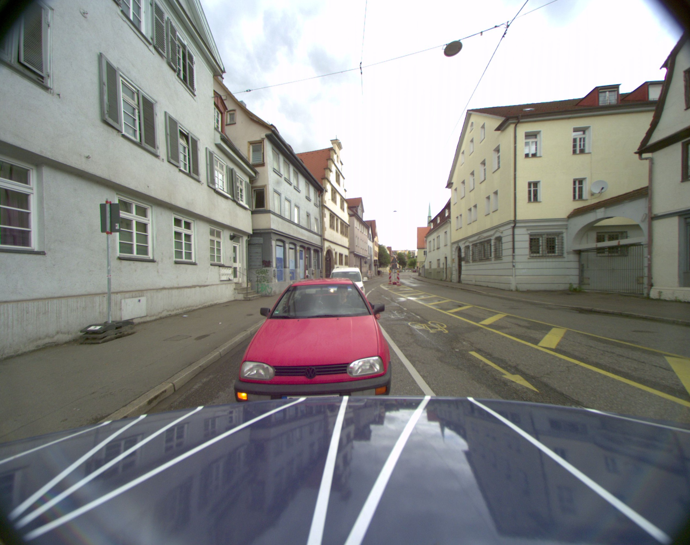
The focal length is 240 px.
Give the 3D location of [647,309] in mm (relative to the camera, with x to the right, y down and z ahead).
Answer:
(11026, 1273, 8880)

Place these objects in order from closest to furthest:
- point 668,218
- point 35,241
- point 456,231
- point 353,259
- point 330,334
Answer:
point 330,334 → point 35,241 → point 668,218 → point 456,231 → point 353,259

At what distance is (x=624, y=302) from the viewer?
34.7ft

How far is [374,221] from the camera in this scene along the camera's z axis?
62.6 meters

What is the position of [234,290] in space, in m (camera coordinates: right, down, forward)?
(-5.57, 0.75, 12.08)

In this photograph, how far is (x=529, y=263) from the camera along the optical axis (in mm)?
15437

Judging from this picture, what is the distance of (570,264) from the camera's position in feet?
49.1

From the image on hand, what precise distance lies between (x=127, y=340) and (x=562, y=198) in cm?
2147

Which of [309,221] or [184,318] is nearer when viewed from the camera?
[184,318]

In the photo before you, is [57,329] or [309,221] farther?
[309,221]

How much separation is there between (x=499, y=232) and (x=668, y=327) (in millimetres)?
11299

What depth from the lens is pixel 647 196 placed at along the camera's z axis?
1063 cm

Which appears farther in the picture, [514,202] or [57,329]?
[514,202]

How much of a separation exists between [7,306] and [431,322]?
916 centimetres

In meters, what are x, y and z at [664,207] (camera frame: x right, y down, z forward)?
(13.27, -2.81, 10.12)

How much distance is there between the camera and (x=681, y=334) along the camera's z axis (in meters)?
6.21

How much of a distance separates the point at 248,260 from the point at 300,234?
5.20 metres

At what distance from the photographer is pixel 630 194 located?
460 inches

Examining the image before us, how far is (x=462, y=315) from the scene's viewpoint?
8688 millimetres

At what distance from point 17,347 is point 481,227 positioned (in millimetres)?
23354

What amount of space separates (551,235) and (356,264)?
2648 cm

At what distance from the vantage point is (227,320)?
797cm

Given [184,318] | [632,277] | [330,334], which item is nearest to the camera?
[330,334]
